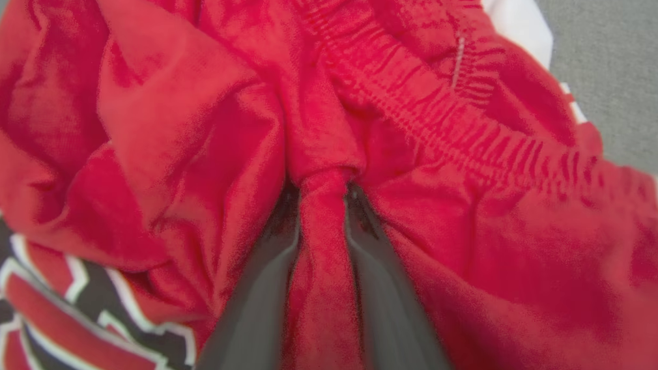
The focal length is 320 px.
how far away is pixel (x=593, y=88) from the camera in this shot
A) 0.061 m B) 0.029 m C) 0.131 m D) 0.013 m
C

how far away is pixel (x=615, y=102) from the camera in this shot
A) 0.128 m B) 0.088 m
A

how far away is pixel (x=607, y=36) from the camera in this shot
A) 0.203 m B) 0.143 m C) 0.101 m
B

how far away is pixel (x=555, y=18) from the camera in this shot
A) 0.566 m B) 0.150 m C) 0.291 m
B

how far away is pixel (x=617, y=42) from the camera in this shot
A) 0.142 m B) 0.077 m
A

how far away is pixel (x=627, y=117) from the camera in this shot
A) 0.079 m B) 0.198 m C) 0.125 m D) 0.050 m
C

